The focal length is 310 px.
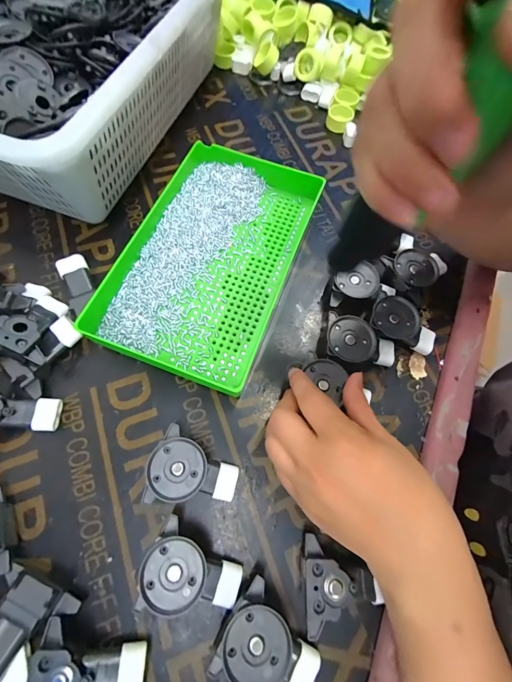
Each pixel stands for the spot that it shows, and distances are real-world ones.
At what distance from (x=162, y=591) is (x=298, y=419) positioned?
0.463ft

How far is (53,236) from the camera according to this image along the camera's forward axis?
32.7 cm

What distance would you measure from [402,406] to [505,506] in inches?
3.70

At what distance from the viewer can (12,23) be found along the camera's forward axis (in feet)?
0.998

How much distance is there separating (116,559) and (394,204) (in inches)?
11.28

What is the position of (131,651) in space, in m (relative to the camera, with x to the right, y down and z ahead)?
(-0.080, 0.199, 0.197)

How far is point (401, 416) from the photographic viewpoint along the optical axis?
0.273 meters

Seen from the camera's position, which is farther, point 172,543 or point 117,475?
point 117,475

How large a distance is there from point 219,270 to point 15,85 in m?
0.248

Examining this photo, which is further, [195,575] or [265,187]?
[265,187]

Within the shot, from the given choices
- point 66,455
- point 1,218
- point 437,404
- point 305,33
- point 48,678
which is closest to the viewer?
point 48,678

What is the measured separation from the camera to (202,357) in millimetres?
272

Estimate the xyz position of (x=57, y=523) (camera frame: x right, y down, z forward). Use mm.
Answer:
(-150, 138, 233)

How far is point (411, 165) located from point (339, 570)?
0.790ft

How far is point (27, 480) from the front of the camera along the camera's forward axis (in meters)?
0.243

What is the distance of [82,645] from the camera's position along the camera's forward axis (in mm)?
197

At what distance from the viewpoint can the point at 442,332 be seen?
1.002ft

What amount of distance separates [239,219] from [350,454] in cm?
25.5

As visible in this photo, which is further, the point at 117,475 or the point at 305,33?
the point at 305,33

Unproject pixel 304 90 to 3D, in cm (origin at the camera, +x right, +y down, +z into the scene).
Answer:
(6.6, -34.3, 42.1)

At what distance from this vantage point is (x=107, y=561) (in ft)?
0.738

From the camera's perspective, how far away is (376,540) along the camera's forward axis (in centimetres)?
17.1

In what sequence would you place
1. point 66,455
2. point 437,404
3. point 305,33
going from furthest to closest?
point 305,33
point 437,404
point 66,455
